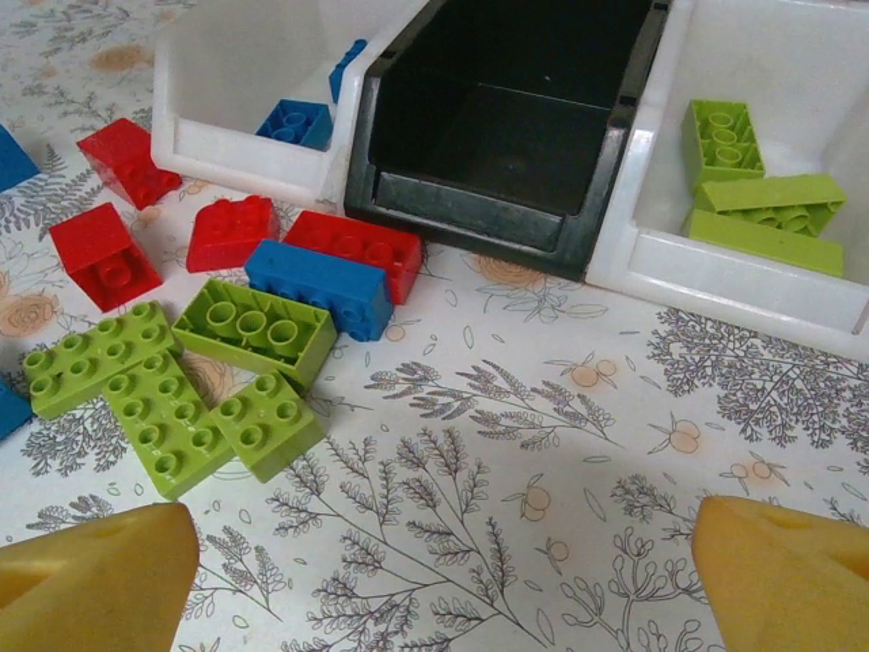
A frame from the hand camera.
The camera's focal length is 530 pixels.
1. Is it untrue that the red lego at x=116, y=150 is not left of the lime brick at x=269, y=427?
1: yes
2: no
1
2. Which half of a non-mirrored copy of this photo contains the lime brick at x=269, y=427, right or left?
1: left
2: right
1
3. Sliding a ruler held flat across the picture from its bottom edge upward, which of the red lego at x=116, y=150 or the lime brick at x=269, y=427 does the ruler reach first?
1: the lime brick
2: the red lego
1
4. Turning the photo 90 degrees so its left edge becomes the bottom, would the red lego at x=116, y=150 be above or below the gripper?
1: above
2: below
2
